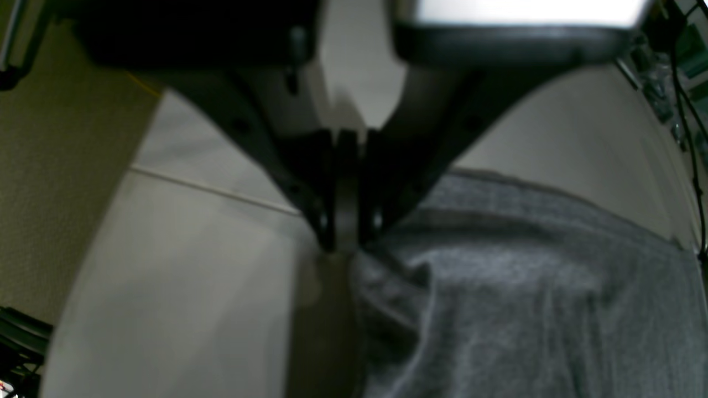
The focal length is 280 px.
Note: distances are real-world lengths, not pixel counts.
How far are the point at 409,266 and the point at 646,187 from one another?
0.39 metres

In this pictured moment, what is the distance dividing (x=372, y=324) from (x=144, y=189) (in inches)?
3.57

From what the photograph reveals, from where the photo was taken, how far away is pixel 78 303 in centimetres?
7.6

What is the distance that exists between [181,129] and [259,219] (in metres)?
0.04

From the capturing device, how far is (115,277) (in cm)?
8.1

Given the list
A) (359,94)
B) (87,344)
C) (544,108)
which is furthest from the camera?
(544,108)

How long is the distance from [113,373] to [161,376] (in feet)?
0.04

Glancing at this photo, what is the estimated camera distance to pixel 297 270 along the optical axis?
4.18 inches

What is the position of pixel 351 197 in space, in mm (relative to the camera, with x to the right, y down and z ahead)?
(-1, 0, 93)

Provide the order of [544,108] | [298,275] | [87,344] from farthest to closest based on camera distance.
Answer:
[544,108], [298,275], [87,344]

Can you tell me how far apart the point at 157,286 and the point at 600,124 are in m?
0.44

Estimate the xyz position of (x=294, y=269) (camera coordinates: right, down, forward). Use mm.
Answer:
(-22, 27, 106)

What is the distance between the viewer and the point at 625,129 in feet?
1.26

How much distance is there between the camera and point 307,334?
10.1 centimetres

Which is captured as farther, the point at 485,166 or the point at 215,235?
the point at 485,166

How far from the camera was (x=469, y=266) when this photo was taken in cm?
14.5

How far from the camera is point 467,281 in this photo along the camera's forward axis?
5.56 inches

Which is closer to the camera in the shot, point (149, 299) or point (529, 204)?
point (149, 299)

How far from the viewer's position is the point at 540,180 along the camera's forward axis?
0.22 metres

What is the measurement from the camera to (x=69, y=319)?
74 millimetres

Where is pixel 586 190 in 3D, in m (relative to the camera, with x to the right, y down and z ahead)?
(0.197, -0.006, 0.252)

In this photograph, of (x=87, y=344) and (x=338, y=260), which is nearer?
(x=87, y=344)

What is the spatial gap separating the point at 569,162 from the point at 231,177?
0.920ft
